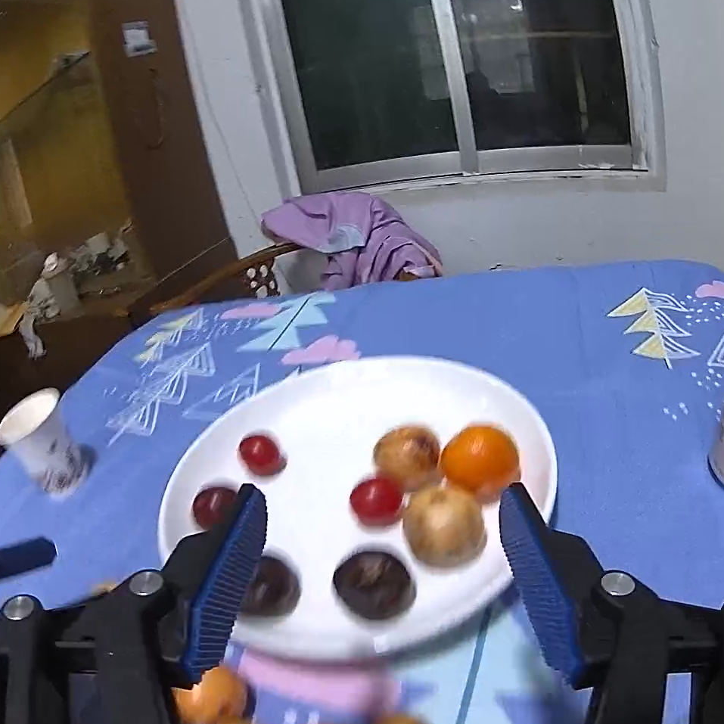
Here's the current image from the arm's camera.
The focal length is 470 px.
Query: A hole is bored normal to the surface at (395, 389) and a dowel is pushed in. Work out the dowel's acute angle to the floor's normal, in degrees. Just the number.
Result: 34
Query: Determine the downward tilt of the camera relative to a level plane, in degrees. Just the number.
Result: 31
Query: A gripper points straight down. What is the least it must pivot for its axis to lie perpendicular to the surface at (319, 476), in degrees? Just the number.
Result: 1
